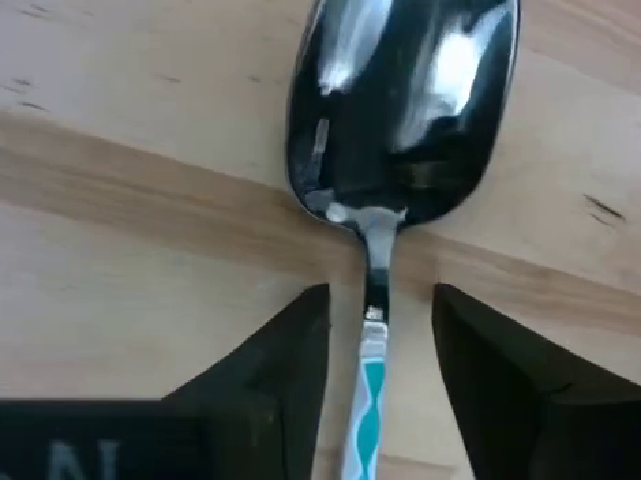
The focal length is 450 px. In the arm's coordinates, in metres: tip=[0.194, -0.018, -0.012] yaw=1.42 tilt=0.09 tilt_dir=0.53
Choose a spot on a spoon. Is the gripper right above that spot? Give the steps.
Spoon: at (409, 49)
Going straight down, the gripper lands at: (390, 305)
Offset right in the picture ≈ -0.001 m
Offset up in the picture ≈ 0.060 m
Picture right, in the arm's axes = (cos(yaw), sin(yaw)) = (cos(1.42), sin(1.42)) = (0.150, 0.989)
Picture up, in the arm's axes = (-sin(yaw), cos(yaw)) = (-0.989, 0.150)
Move = offset right · picture right + offset up · picture up = -0.001 · (0.150, 0.989) + 0.060 · (-0.989, 0.150) = (-0.059, 0.008) m
Target = tip + move = (0.194, -0.018) + (-0.059, 0.008) = (0.135, -0.010) m
Length of the move = √((-0.059)² + 0.008²) = 0.060 m
Lined up (within 0.02 m)? 0.060 ≥ 0.02, so no
